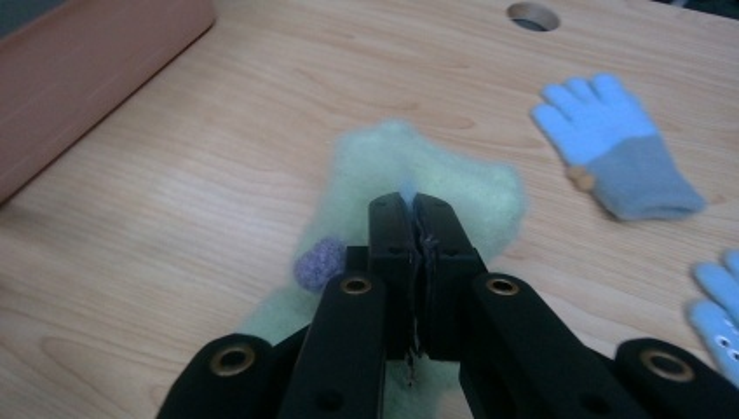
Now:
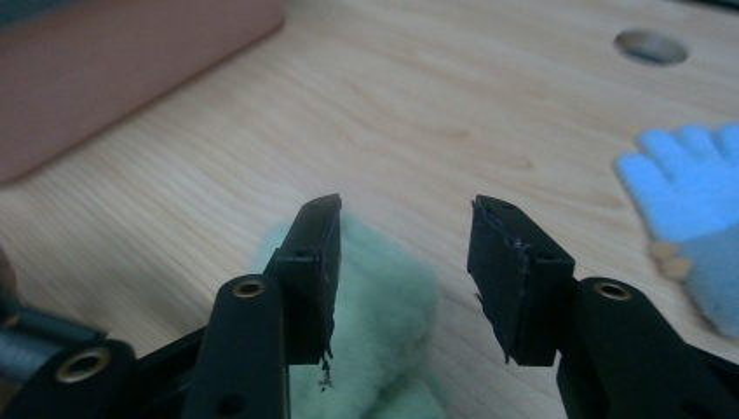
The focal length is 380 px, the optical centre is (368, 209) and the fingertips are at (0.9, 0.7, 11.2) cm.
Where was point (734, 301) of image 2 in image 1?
[625, 196]
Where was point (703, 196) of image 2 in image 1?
[593, 128]
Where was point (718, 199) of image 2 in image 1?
[602, 130]
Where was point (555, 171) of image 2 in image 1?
[491, 126]
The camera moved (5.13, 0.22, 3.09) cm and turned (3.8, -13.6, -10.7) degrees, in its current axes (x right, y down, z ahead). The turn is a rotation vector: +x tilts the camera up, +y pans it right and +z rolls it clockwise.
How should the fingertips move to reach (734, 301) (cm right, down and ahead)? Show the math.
Match in image 1: (625, 196)
Lens distortion: small
Without the rotation = (625, 196) rotated by (-3.8, 13.6, 10.7) degrees = (781, 290)
Parallax in x = 781 − 734 = 47 px
Pixels from centre = 781 − 368 = 413 px
Depth = (focal length × move right − pixels from centre × move ahead) ÷ parallax = (380 × 5.13 − 413 × 3.09) ÷ 47 = (1949.4 − 1276.17) ÷ 47 = 673.23 ÷ 47 = 14.3 cm
Right of the camera = (x − centre x) × depth ÷ focal length = (734 − 368) × 14.3 ÷ 380 = 13.8 cm
Down from the camera = (y − centre y) × depth ÷ focal length = (301 − 209) × 14.3 ÷ 380 = 3.5 cm
From the fingertips = (right, down, depth) − fingertips = (13.8, 3.5, 14.3) − (0.9, 0.7, 11.2) = (12.9, 2.8, 3.1) cm
Between the fingers? no
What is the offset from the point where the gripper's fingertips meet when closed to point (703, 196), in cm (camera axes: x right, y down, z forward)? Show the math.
Match in image 1: (593, 128)
Lens distortion: small
Without the rotation = (593, 128) rotated by (-3.8, 13.6, 10.7) degrees = (746, 201)
Parallax in x = 746 − 703 = 43 px
Pixels from centre = 746 − 368 = 378 px
Depth = (focal length × move right − pixels from centre × move ahead) ÷ parallax = (380 × 5.13 − 378 × 3.09) ÷ 43 = (1949.4 − 1168.02) ÷ 43 = 781.38 ÷ 43 = 18.2 cm
Right of the camera = (x − centre x) × depth ÷ focal length = (703 − 368) × 18.2 ÷ 380 = 16.0 cm
Down from the camera = (y − centre y) × depth ÷ focal length = (196 − 209) × 18.2 ÷ 380 = -0.6 cm
From the fingertips = (right, down, depth) − fingertips = (16.0, -0.6, 18.2) − (0.9, 0.7, 11.2) = (15.1, -1.3, 7.0) cm
Between the fingers? no
